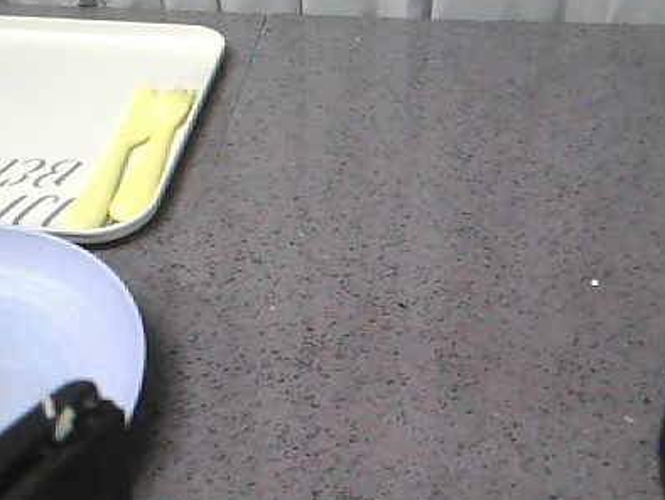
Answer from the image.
Q1. How much farther away does the spot at (417, 156) sit than the spot at (377, 343) (centimeters)? Answer in JSON.
A1. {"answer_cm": 12.8}

Q2. What distance is the tray @ (7, 107) from the camera at (centimeters)? Answer in JSON.
A2. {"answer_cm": 58.8}

Q3. Looking at this photo, what's the depth of the spot at (363, 56) (centimeters)? Answer in JSON.
A3. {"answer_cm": 65.5}

Q4. What's the depth to the spot at (434, 205) (centimeters)? Answer in JSON.
A4. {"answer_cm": 50.2}

Q5. In the actual world, the tray @ (7, 107) is how far from the spot at (51, 53) (centimeters)? Answer in JSON.
A5. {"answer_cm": 8.2}

